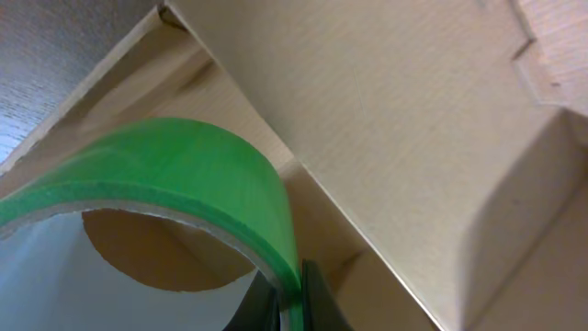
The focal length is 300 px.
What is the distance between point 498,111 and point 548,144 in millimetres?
39

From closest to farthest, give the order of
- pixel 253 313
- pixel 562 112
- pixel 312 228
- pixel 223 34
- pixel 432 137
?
pixel 253 313, pixel 223 34, pixel 432 137, pixel 562 112, pixel 312 228

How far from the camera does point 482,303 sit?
146 millimetres

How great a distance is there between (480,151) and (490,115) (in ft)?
0.058

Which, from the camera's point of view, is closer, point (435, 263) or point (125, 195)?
point (125, 195)

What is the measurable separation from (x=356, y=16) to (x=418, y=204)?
8.4cm

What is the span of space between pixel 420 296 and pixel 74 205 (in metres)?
0.139

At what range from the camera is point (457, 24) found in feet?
0.434

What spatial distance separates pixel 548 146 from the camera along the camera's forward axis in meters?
0.155

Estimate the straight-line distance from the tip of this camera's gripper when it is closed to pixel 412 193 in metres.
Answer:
0.068

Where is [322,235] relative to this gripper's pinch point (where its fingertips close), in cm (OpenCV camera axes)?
(2.5, 2.1, 14.2)

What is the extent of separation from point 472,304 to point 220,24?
0.552ft

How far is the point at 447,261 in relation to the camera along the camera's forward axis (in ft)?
0.458

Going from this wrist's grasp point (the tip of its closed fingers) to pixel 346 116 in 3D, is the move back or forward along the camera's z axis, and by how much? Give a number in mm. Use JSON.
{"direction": "forward", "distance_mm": 24}

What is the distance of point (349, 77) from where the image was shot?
119 millimetres

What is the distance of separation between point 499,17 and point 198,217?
15.9 cm

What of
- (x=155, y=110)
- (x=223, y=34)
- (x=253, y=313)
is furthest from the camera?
(x=155, y=110)

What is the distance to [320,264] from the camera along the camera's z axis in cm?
24.4

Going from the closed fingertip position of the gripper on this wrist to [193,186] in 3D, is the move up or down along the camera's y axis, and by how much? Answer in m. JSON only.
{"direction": "up", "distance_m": 0.030}

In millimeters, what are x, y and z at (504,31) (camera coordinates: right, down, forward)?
(101, -63, 139)

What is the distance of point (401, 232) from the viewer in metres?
0.130

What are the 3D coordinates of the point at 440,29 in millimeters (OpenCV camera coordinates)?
(65, -59, 130)

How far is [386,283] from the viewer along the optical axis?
196 mm

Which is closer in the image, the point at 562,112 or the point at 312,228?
the point at 562,112

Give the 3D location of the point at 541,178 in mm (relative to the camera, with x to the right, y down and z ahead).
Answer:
(132, 7, 155)

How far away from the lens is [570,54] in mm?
139

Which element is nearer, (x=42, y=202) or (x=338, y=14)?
(x=42, y=202)
